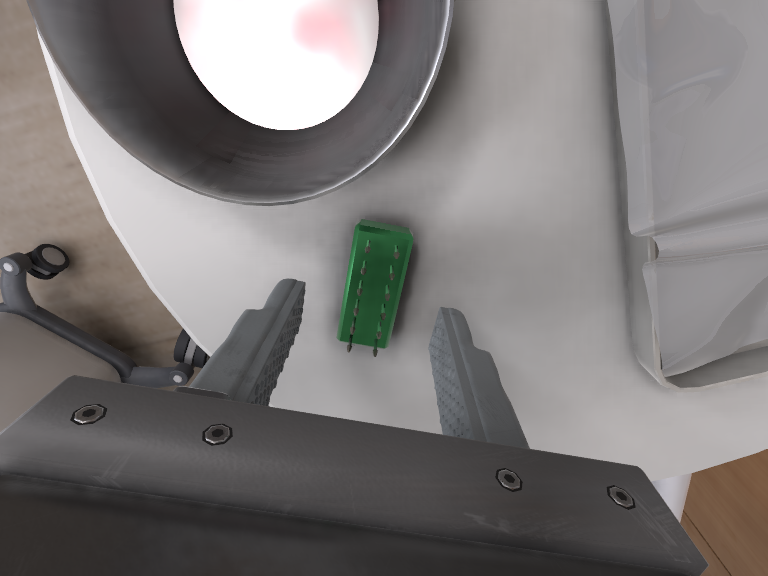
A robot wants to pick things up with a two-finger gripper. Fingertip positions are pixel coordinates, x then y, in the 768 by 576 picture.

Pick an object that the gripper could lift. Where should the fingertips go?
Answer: [[322, 275], [423, 294]]

